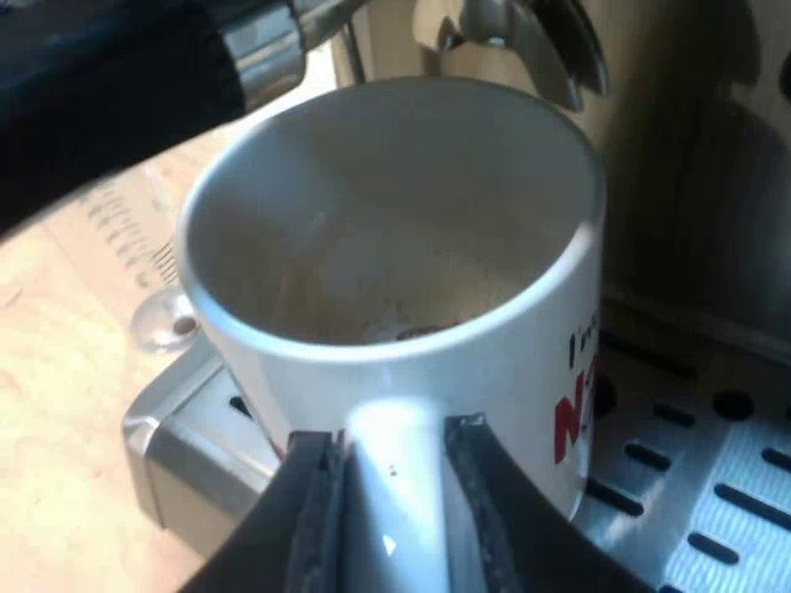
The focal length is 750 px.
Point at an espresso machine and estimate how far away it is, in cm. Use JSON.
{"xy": [676, 87], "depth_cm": 18.6}
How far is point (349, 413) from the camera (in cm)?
12.8
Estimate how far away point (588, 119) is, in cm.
20.7
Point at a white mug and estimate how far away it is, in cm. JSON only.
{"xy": [388, 252], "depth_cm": 19.1}
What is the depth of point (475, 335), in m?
0.122
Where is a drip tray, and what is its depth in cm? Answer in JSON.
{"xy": [687, 500], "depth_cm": 19.0}
